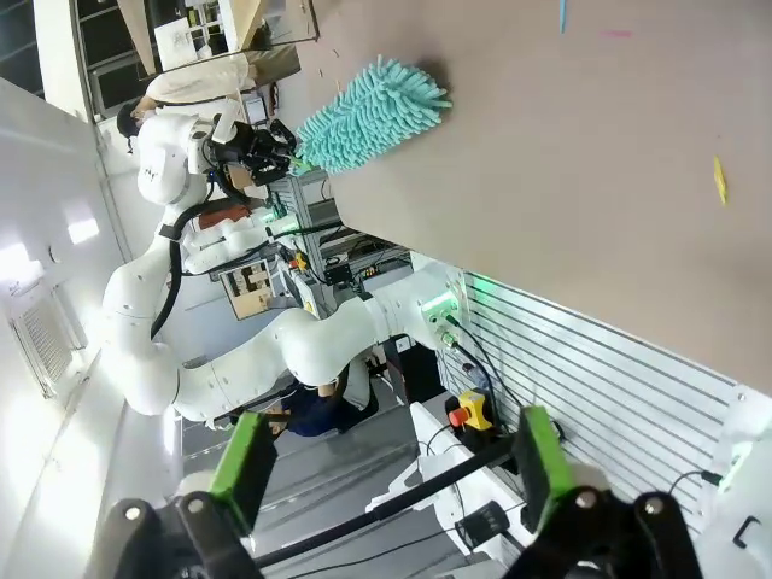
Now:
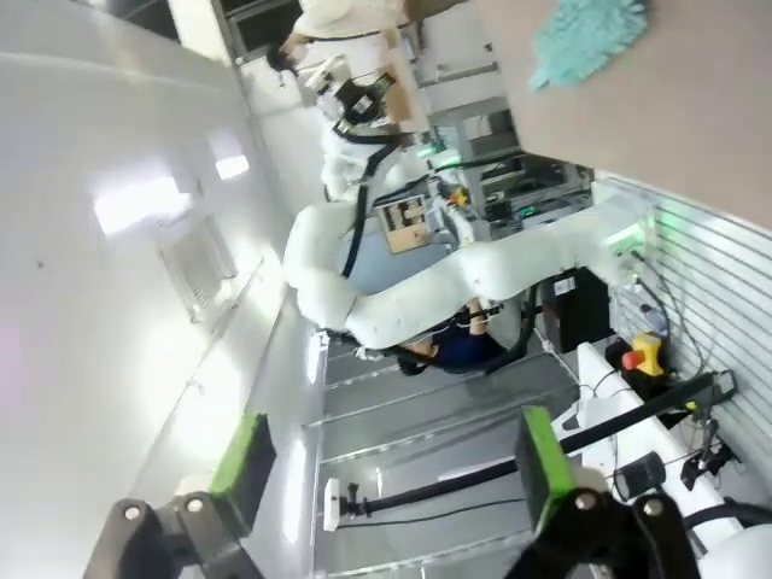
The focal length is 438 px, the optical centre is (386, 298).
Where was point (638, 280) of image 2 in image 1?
[455, 343]
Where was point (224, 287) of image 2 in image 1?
[75, 359]
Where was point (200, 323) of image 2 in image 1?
[53, 397]
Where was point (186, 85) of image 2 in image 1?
[42, 143]
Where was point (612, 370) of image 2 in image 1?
[441, 428]
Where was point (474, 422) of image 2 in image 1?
[338, 480]
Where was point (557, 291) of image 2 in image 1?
[399, 348]
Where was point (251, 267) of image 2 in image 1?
[101, 336]
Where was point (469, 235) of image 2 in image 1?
[310, 299]
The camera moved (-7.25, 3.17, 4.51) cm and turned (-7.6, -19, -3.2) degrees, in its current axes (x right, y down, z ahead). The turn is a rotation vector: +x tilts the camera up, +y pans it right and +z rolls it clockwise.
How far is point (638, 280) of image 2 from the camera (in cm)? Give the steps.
In image 1: (455, 343)
Lens distortion: too large to triangulate
Depth ≈ 78.7 cm
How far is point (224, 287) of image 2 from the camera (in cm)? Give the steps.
In image 1: (75, 359)
Lens distortion: too large to triangulate
Depth ≈ 369.3 cm
